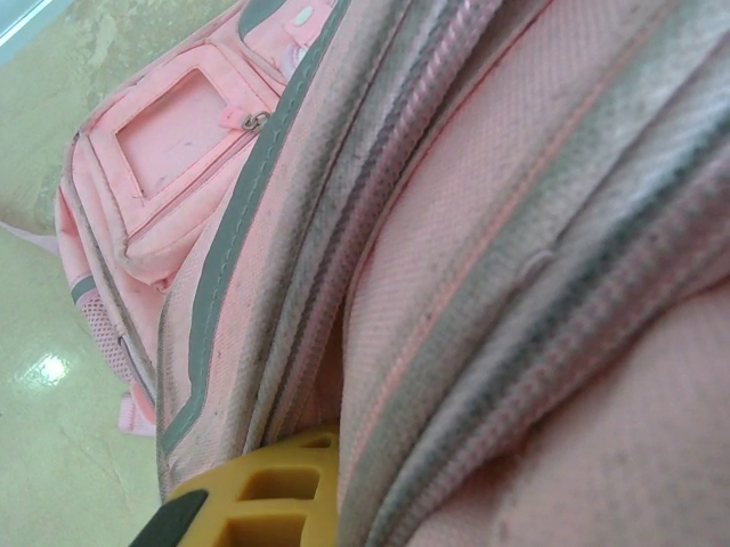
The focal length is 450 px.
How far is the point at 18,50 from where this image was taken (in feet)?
1.289

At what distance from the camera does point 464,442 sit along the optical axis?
0.049 metres

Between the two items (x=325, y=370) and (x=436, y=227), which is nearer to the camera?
(x=436, y=227)

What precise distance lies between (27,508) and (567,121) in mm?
425

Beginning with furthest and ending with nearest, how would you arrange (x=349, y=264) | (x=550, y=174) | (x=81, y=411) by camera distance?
(x=81, y=411) → (x=349, y=264) → (x=550, y=174)

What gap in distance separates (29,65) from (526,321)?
19.66 inches

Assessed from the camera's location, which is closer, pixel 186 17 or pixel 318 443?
pixel 318 443

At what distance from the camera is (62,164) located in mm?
368

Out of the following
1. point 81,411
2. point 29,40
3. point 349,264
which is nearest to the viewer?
point 349,264

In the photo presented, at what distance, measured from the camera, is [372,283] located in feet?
0.207

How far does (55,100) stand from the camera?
380mm

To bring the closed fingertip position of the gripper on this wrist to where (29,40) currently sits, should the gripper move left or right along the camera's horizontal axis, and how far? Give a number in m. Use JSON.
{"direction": "left", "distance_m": 0.297}

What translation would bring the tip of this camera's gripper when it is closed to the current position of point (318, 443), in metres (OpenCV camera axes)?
(-0.008, -0.004, -0.017)

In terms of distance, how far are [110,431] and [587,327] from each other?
0.367 m

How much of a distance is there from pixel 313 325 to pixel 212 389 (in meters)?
0.028

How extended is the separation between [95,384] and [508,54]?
1.218 ft

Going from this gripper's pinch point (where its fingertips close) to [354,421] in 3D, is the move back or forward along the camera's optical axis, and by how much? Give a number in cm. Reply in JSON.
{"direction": "back", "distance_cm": 3.3}

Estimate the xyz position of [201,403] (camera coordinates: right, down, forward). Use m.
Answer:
(-0.031, 0.026, 0.086)

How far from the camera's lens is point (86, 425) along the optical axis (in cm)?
32.7

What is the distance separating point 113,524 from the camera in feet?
1.025

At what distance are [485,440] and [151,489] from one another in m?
0.342

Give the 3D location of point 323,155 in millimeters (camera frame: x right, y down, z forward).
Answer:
(-5, -16, 62)

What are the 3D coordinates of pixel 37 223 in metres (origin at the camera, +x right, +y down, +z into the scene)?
(-0.265, -0.038, 0.361)

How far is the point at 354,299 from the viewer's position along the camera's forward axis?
67mm

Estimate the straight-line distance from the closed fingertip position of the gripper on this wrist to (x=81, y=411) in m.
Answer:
0.323

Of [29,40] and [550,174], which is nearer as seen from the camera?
[550,174]

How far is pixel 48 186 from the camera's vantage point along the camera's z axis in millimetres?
366
